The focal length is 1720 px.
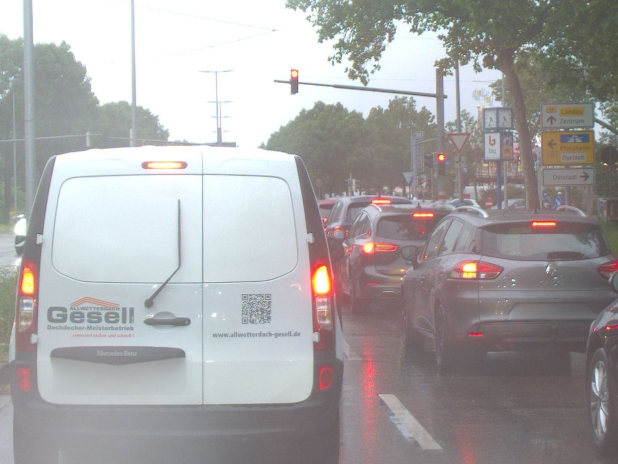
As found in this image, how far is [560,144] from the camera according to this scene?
47.0 metres

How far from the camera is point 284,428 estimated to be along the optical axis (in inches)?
340

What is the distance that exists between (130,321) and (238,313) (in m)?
0.55

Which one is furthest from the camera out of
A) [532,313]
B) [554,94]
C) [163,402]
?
[554,94]

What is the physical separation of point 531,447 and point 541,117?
3738 cm

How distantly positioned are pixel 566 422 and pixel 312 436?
21.2 ft

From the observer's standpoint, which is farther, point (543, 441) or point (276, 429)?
point (543, 441)

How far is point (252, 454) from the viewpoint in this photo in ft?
28.6

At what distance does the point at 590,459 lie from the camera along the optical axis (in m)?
14.6

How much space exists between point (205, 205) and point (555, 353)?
6564 mm

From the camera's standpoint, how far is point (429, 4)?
179ft

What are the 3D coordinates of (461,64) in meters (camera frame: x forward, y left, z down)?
(57.05, -5.05, -5.49)

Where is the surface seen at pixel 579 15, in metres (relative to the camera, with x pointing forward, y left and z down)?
(41.72, -6.51, -5.17)

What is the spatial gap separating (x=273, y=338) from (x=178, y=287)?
0.54 meters

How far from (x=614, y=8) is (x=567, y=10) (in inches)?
233

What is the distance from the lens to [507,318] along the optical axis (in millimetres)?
14637

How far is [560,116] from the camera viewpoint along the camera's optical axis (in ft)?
154

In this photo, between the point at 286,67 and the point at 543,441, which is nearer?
the point at 286,67

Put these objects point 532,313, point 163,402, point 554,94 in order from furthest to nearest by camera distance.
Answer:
point 554,94 > point 532,313 > point 163,402

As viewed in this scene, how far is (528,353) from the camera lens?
50.9 feet

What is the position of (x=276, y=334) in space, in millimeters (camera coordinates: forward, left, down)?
(8725, 167, 517)

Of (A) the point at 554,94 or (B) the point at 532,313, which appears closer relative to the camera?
(B) the point at 532,313

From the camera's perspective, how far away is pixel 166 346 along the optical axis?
869cm
